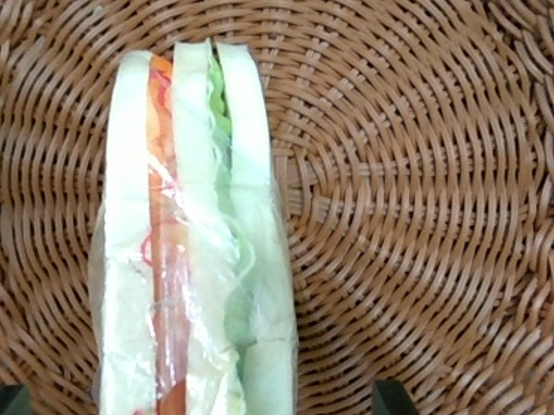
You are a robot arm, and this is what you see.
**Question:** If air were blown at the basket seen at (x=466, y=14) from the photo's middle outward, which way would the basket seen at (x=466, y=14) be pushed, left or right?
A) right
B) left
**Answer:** A

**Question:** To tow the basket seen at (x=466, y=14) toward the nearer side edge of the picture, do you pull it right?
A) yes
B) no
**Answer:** A

